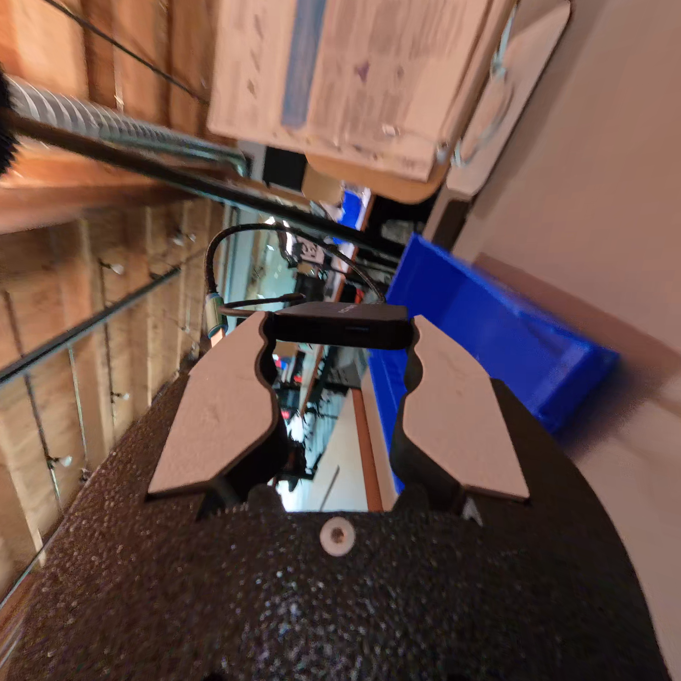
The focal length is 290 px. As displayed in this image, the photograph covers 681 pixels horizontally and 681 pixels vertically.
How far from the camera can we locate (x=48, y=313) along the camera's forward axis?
306.8 centimetres

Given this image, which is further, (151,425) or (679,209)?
(679,209)

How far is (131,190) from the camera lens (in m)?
2.955

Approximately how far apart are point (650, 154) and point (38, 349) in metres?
3.849

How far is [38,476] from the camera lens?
347.2 centimetres

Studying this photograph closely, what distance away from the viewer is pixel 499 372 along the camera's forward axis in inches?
13.11

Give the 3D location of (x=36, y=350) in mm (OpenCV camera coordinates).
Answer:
(-2767, 92, 2596)

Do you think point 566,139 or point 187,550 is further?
point 566,139

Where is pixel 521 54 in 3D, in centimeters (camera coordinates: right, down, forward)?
(27.8, -44.0, 44.0)

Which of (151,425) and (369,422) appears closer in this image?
(151,425)

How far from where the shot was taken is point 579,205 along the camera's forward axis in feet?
0.932

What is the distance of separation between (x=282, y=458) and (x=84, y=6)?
4685 mm

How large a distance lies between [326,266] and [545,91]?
1.401 metres

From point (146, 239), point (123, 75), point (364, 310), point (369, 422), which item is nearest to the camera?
point (364, 310)

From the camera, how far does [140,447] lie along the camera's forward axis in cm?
6.8

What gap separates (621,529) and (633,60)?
15.80 inches

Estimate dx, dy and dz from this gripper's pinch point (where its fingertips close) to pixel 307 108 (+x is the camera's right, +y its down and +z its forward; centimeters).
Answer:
(-5.2, -35.7, 30.9)

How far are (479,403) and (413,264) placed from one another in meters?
0.399

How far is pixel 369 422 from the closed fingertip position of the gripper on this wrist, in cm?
61.2

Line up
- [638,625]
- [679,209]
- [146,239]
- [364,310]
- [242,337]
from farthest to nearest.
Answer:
[146,239], [679,209], [364,310], [242,337], [638,625]

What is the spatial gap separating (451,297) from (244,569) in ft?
1.571

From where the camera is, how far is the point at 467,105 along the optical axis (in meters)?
0.370

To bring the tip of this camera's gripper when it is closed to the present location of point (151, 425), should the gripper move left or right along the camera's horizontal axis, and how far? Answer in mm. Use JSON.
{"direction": "left", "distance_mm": 48}

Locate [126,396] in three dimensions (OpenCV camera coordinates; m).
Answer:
(-3.671, 0.950, 4.892)

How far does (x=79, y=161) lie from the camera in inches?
94.46

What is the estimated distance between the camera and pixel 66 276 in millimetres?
3087

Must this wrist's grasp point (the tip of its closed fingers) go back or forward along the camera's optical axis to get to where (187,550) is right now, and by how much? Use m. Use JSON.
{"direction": "back", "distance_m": 0.096}
